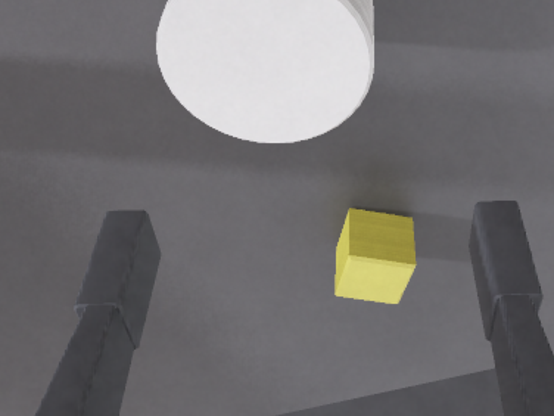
Question: camera distance: the block located at [374, 255] less than the cylinder located at [271, 12]?
Answer: No.

Question: Taking 50 cm as the threshold, is point [106, 27] beyond it from the camera?
Answer: No.

Question: Depth reading at point [130, 80]? Answer in a sentence.
Answer: That's 26.4 cm.

Question: Is point [295, 40] further back in the scene than point [335, 306]?
Answer: No.

Question: Give me the range from the camera to point [192, 390]. Tell me briefly.
Answer: Maybe 44.5 cm.

